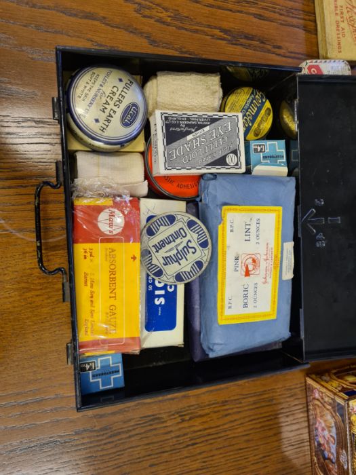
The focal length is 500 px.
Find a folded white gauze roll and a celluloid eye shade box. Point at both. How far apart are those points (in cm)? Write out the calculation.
Folded white gauze roll: pixel (184, 91), depth ≈ 44.5 cm
Celluloid eye shade box: pixel (197, 143), depth ≈ 43.5 cm
Offset in the image plane ≈ 4.9 cm
Depth offset = 44.5 - 43.5 = 1.0 cm
Straight-line distance = √(offset in the image plane² + depth offset²) = √(4.9² + 1.0²) = 5.0 cm
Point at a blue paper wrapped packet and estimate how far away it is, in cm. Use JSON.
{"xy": [247, 261], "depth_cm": 45.0}
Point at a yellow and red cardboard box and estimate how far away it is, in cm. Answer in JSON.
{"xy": [107, 274], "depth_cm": 41.9}
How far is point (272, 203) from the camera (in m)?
0.455
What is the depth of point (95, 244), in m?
0.416
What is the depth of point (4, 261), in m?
0.447
